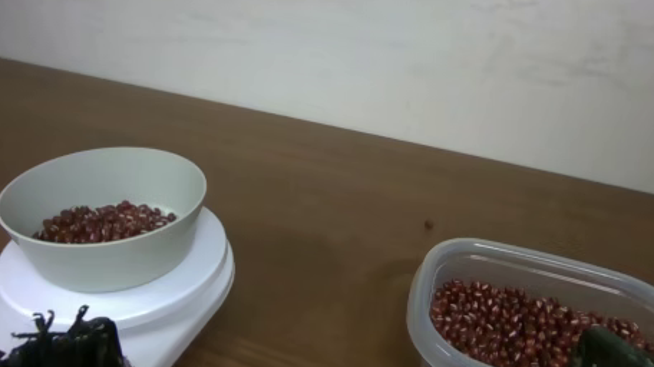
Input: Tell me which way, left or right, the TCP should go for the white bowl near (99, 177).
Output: left
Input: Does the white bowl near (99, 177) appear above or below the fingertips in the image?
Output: above
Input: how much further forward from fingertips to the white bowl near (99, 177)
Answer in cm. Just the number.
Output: 23.6
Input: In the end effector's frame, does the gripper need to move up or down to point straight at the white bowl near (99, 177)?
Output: down
